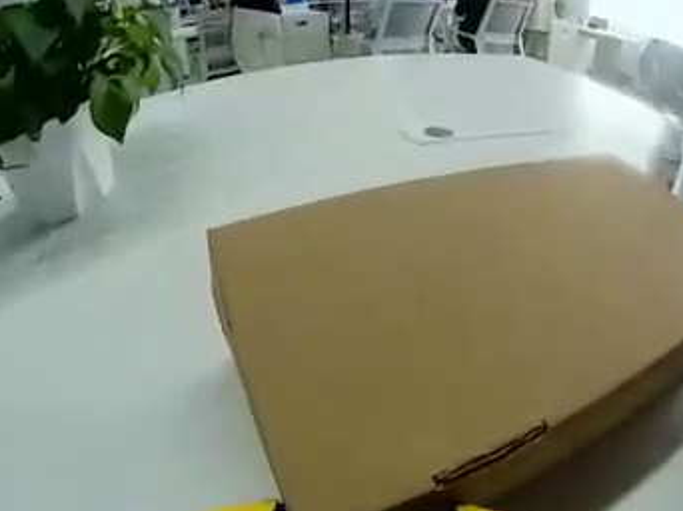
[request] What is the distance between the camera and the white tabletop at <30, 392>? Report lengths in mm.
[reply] 239 millimetres.
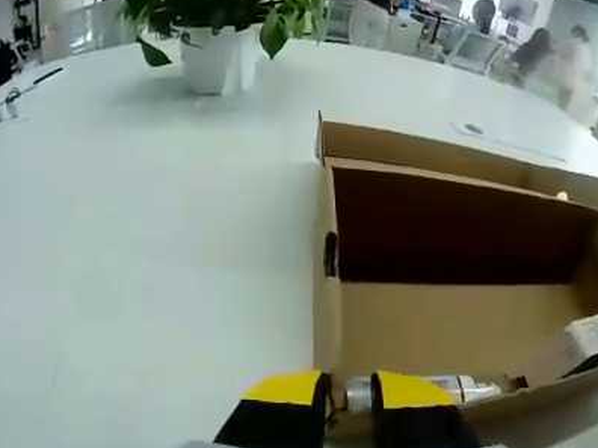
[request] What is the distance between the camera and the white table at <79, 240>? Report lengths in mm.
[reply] 264 millimetres.
